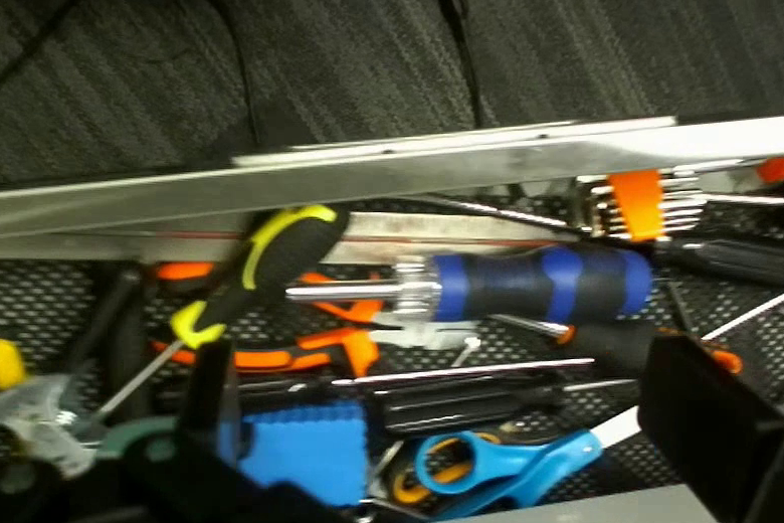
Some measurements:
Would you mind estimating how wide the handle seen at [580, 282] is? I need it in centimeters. Around 3.9 cm across.
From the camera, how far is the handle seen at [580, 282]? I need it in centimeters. Estimated at 40.9 cm.
